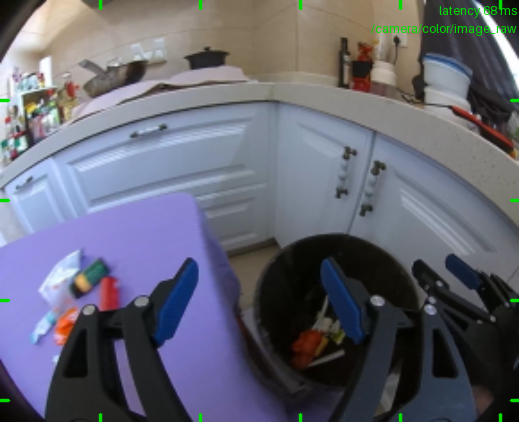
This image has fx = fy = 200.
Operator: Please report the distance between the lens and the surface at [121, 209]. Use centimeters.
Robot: ~29.9 cm
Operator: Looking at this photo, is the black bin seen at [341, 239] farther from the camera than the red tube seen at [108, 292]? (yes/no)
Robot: yes
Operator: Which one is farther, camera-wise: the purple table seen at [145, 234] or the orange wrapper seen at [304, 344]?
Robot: the orange wrapper
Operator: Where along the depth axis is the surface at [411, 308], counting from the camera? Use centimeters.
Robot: ~22.6 cm
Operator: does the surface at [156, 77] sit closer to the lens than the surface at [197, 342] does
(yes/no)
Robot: no
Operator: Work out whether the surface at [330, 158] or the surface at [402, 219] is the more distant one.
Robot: the surface at [330, 158]
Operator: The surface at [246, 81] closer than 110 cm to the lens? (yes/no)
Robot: yes
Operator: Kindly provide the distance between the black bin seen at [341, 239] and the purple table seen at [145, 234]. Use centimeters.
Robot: ~32.4 cm
